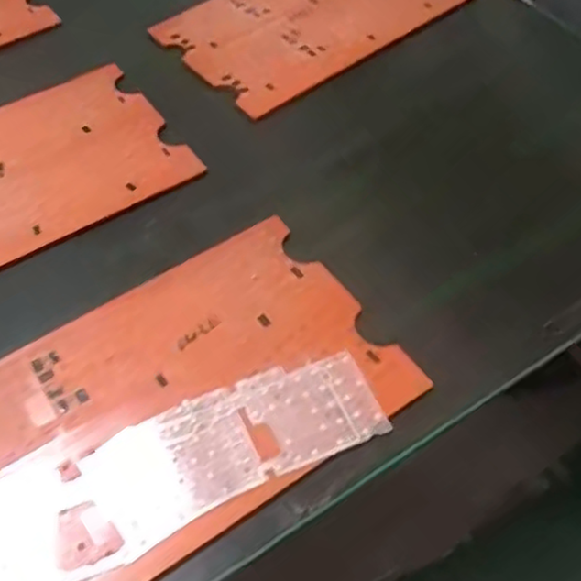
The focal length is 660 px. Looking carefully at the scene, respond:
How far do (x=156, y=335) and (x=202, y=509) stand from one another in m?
0.18

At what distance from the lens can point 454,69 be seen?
93.2 centimetres

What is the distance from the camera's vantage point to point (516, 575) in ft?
4.53

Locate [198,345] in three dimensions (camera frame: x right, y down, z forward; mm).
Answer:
(-97, 55, 686)

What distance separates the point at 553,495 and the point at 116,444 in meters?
1.05

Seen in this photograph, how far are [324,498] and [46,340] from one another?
1.026 feet

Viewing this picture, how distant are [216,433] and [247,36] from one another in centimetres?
62.5

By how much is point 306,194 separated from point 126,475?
394 millimetres

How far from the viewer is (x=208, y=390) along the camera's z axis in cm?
65.8

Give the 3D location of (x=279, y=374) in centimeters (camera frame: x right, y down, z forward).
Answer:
(-1.3, 8.1, 67.1)

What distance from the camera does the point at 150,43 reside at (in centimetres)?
96.9

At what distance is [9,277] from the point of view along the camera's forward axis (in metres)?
0.72

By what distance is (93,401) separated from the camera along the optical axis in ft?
2.10

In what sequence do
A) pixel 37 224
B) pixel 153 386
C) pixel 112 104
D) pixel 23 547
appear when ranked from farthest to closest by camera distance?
pixel 112 104
pixel 37 224
pixel 153 386
pixel 23 547

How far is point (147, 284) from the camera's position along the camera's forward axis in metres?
0.72

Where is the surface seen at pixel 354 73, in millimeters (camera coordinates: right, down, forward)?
(88, -311, 950)

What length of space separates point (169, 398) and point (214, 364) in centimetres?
5.8

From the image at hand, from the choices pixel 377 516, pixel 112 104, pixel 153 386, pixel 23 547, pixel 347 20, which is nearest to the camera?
pixel 23 547

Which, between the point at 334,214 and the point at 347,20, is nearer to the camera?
the point at 334,214

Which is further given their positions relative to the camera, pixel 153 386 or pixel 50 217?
pixel 50 217

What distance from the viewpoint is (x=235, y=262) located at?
0.74 metres

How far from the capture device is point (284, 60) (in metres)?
0.95

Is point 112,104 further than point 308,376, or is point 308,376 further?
point 112,104
